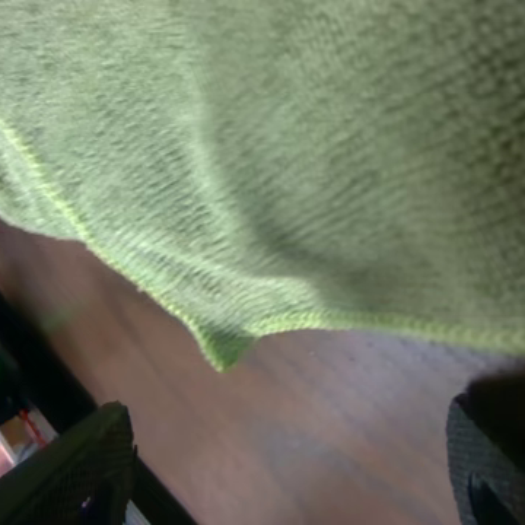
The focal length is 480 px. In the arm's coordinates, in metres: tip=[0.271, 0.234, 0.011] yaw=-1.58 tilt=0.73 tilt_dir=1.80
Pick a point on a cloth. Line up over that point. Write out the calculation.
Cloth: pixel (441, 169)
Going straight down, the gripper lands at: (356, 359)
Offset right in the image ~ 0.019 m
Offset up in the image ~ 0.059 m
Image right, in the arm's axes = (cos(yaw), sin(yaw)) = (cos(-1.58), sin(-1.58)) = (-0.009, -1.000)
Image up, in the arm's axes = (-sin(yaw), cos(yaw)) = (1.000, -0.009)
Move = offset right * image right + offset up * image up = 0.019 * (-0.009, -1.000) + 0.059 * (1.000, -0.009) = (0.059, -0.020) m
Target = tip + move = (0.271, 0.234) + (0.059, -0.020) = (0.330, 0.214) m
Length of the move = sqrt(0.059**2 + (-0.020)**2) = 0.062 m
Lined up before moving (within 0.02 m)? 0.062 >= 0.02, so no
